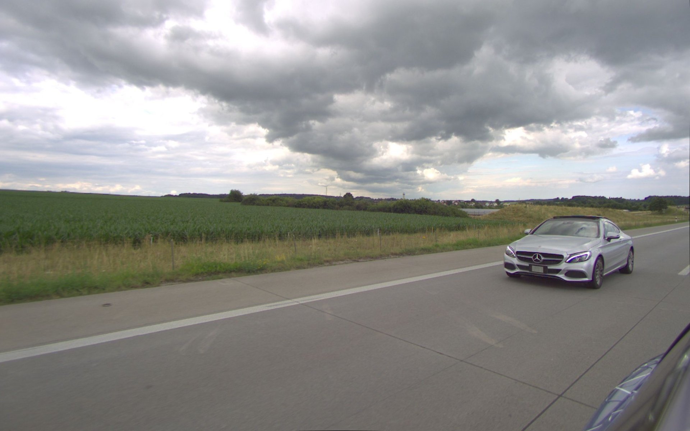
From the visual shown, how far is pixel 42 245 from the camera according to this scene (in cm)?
1642

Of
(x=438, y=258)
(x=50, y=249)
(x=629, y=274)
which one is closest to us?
(x=629, y=274)

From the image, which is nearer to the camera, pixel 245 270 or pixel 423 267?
pixel 245 270

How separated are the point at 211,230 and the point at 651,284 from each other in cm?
2178

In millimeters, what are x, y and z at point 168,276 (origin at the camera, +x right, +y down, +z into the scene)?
(-3763, 1360, 7788)

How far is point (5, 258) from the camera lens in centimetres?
1511

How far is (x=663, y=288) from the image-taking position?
7068 mm

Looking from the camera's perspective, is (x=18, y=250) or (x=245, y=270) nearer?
(x=245, y=270)

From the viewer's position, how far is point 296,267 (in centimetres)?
929

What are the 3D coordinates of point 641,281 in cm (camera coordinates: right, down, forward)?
(655, 146, 775)

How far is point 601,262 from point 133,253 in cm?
1943

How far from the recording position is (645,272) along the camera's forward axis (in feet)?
29.3

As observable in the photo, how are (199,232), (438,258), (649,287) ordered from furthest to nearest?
(199,232) > (438,258) > (649,287)

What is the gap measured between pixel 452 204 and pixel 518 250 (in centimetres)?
7431

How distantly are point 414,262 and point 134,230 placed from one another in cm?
1779

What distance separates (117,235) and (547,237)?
20894 millimetres

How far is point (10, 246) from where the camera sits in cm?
1749

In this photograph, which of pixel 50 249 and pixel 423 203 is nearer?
pixel 50 249

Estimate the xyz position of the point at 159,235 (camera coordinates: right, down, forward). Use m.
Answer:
(-10.83, 1.38, 21.34)

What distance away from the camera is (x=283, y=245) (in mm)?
23988

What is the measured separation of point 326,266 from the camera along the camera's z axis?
31.6 feet

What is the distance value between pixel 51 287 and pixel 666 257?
1715 centimetres

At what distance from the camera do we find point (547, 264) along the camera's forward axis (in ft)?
24.2
